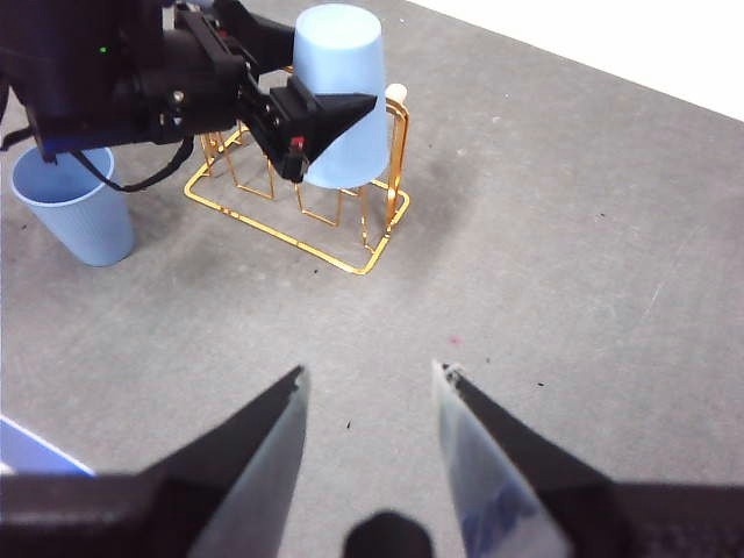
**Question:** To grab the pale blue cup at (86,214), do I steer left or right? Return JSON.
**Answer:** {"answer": "left"}

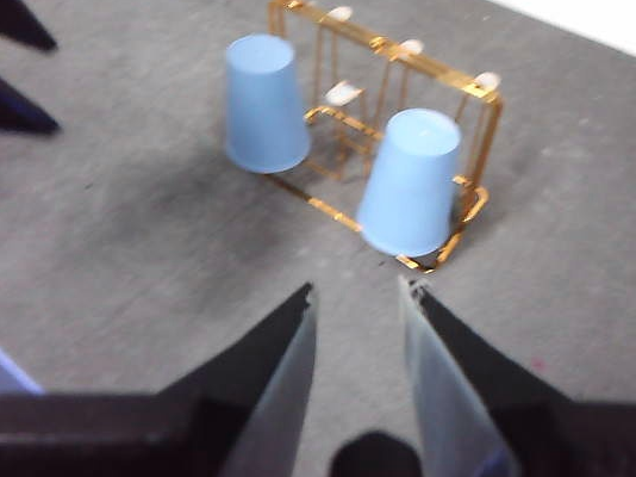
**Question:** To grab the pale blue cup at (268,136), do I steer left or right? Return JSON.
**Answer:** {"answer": "left"}

